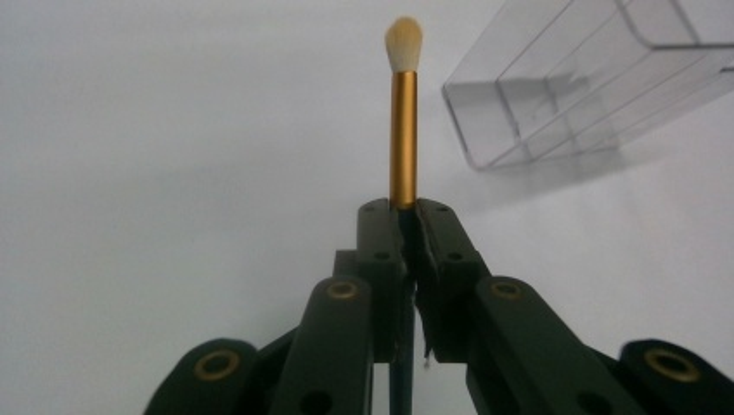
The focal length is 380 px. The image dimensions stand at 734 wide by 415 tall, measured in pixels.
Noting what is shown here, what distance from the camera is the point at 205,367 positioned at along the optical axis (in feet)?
0.183

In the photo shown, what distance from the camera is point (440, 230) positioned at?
0.286ft

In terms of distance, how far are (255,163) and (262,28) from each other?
3.10 inches

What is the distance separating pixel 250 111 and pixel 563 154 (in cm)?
18.1

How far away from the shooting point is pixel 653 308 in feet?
0.712

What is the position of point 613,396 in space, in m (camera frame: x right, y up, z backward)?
(0.032, -0.024, -0.048)

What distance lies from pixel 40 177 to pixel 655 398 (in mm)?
195

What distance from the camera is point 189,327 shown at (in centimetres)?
14.4

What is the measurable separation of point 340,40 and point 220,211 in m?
0.118

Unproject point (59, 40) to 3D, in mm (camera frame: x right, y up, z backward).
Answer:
(-136, 73, -164)

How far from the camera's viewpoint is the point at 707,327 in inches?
8.85

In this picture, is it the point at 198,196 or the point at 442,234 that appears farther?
the point at 198,196

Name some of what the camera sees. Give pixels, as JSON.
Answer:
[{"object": "gold brush", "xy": [402, 130]}]

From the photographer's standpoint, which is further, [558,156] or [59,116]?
[558,156]

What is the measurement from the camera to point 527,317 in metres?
0.064

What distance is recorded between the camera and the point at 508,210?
0.208 meters

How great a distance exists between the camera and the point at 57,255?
13.9cm

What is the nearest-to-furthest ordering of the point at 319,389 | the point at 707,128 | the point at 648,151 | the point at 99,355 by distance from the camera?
the point at 319,389, the point at 99,355, the point at 648,151, the point at 707,128
